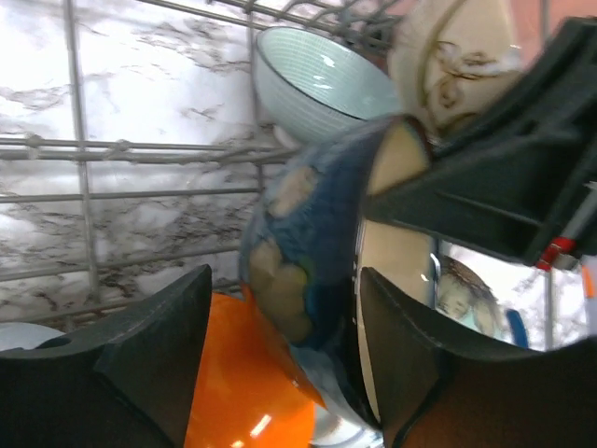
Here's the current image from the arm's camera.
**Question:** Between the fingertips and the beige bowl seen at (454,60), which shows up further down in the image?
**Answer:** the fingertips

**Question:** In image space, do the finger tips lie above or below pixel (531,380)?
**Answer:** above

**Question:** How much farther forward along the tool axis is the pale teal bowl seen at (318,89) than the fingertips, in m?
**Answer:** 0.180

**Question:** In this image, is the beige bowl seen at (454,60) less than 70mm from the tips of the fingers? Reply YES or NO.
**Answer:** NO

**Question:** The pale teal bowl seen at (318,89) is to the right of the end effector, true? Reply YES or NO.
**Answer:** YES

